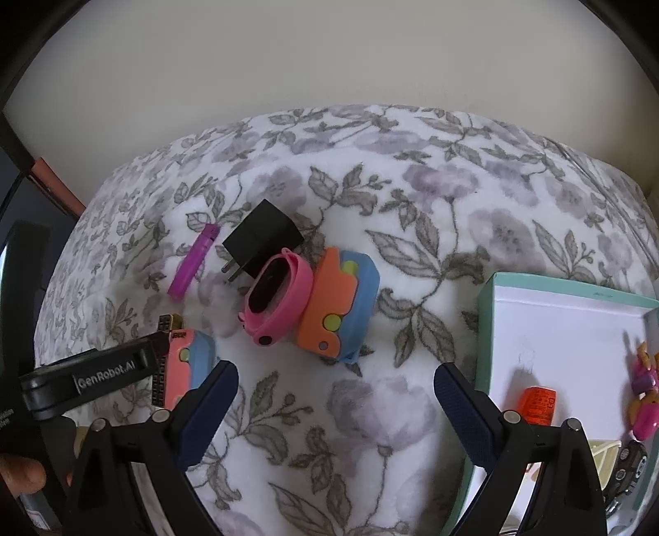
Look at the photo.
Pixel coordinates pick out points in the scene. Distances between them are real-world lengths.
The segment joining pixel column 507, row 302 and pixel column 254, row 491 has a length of 0.218m.
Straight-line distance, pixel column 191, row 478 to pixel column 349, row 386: 0.153m.
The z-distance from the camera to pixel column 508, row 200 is 0.179m.
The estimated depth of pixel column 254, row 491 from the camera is 0.129m.
